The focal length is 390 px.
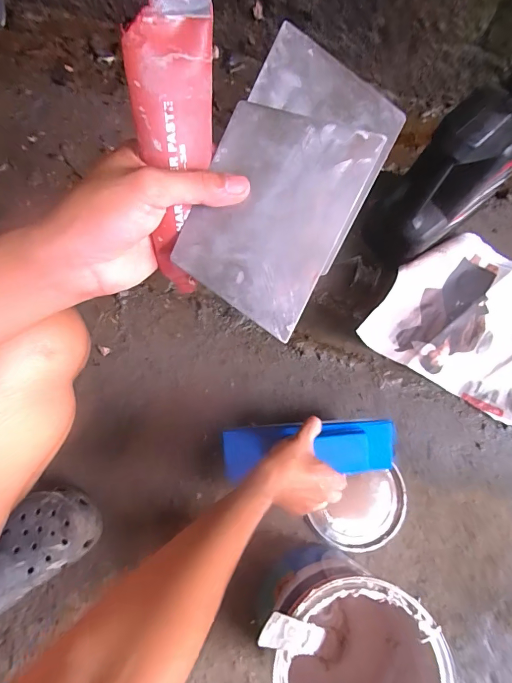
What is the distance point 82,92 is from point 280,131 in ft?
2.46

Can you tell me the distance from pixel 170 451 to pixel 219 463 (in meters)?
0.08

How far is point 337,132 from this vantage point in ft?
0.85

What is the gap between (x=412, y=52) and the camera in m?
0.75

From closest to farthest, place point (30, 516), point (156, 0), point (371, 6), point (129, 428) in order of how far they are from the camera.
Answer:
point (156, 0)
point (30, 516)
point (129, 428)
point (371, 6)

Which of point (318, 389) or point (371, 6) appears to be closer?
point (318, 389)

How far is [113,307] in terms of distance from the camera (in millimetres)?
672

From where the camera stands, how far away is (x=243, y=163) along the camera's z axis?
26.3cm

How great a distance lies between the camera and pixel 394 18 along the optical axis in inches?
27.66

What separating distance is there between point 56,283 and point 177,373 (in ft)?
1.27

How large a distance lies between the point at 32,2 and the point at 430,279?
101.9 centimetres

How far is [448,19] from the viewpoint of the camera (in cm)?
69.0

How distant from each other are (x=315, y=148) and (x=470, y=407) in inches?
20.37

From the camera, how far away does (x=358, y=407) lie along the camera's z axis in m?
0.62

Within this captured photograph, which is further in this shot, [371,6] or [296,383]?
[371,6]

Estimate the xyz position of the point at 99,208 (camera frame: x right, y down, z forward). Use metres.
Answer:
(-0.090, -0.076, 0.228)

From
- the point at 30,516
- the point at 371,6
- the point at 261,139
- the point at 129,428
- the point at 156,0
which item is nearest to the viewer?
the point at 156,0

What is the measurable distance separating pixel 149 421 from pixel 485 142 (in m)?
0.56

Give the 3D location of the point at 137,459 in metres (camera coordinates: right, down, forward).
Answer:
(-0.179, 0.178, 0.584)

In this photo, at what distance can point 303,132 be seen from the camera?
0.26 m

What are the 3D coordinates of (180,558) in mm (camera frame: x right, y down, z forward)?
(-61, 175, 311)

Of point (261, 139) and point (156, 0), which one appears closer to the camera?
point (156, 0)

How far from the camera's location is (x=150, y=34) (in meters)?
0.22
